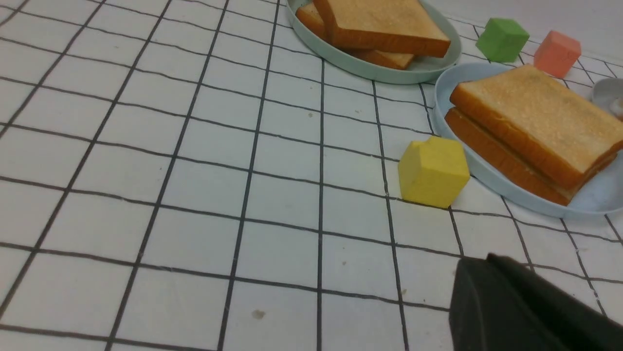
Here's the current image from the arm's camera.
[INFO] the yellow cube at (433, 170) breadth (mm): 53
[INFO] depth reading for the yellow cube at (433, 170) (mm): 283
